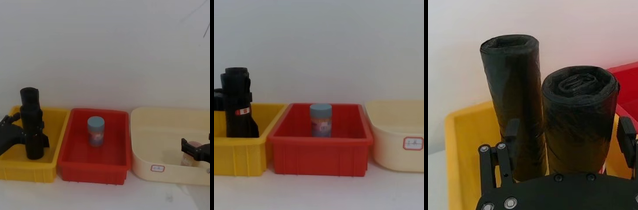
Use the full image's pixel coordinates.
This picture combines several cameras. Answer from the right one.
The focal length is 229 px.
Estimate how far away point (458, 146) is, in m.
0.231
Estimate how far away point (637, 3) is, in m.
0.349
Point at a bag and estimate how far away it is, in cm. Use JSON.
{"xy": [580, 109], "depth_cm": 12.6}
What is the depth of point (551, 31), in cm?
30.3
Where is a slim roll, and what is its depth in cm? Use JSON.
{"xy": [510, 86], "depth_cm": 19.3}
